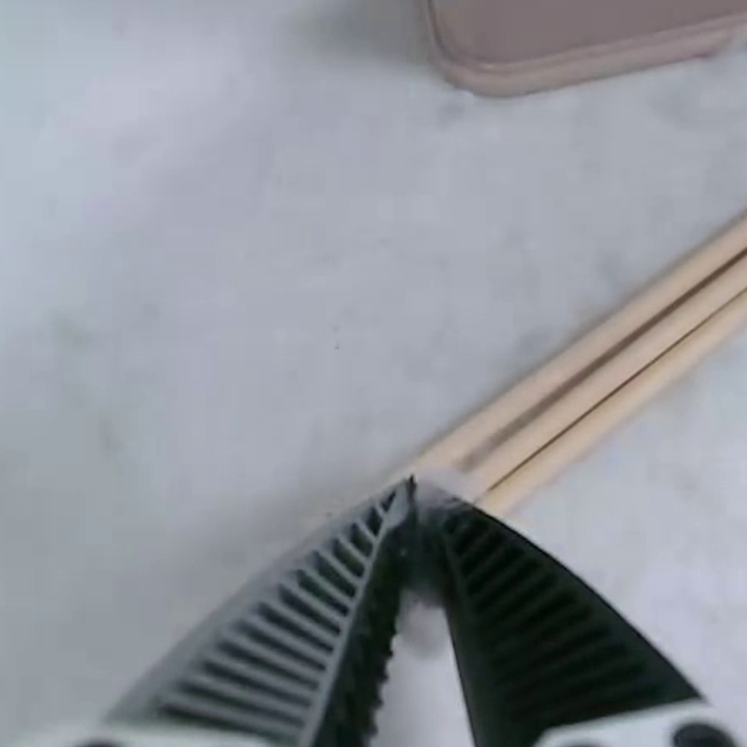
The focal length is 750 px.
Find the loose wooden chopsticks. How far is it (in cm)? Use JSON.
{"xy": [711, 289], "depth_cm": 15.1}
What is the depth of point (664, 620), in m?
0.132
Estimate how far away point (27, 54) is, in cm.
19.6
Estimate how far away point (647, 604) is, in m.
0.134
